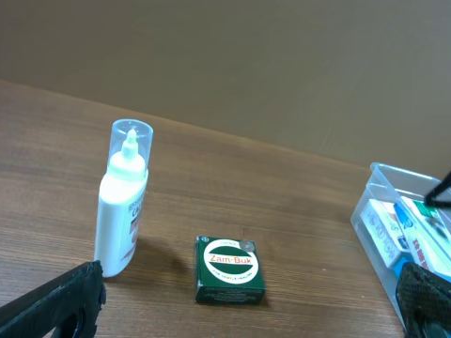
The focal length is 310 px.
[request] Sideways move to line up with the green ointment box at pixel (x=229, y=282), please. Tell me briefly.
[reply] Just about 2.1 cm left.
[request] up or down in the picture so the gripper points at the green ointment box
Tell me briefly.
[reply] I'd say down.
